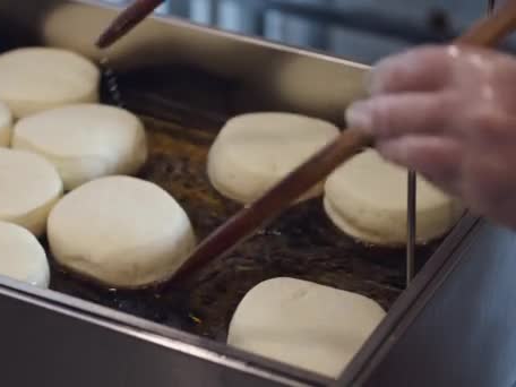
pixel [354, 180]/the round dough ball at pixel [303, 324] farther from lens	pixel [354, 180]
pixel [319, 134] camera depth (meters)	1.3
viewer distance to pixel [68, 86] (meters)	1.3
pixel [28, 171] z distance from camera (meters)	1.2
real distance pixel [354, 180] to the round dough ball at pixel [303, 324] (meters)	0.2
